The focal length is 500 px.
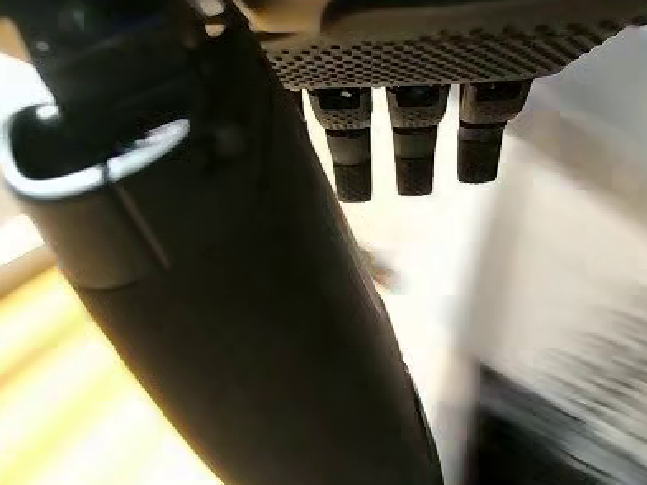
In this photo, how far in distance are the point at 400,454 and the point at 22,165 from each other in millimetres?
68

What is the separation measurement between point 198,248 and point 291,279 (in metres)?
0.012

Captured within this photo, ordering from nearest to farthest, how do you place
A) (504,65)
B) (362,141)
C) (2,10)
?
1. (2,10)
2. (504,65)
3. (362,141)

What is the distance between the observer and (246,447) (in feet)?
0.235

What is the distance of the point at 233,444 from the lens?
0.072 metres

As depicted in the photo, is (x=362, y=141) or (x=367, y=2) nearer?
(x=367, y=2)

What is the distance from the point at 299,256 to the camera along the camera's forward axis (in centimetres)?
6.2

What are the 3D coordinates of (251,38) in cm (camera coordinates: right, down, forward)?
(-0.8, -2.2, 5.8)

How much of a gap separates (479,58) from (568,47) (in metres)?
0.012

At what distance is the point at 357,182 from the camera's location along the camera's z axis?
16.4 cm

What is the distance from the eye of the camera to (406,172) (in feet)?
0.570

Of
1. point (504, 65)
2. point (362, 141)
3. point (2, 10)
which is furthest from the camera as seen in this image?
point (362, 141)

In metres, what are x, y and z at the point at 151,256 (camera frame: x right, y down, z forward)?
(-0.018, 0.002, 0.056)

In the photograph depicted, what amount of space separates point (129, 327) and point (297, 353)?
0.020 m

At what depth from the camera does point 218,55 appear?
2.14 inches

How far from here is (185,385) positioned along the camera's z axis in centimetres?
6.6

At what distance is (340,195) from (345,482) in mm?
103

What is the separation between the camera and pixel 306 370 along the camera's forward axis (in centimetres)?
6.7

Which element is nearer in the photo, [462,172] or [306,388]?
[306,388]

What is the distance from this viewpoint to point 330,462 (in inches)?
2.98

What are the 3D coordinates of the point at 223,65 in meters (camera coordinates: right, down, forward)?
(-0.010, -0.018, 0.055)

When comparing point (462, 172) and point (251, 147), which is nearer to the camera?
point (251, 147)

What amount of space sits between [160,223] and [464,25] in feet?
0.133
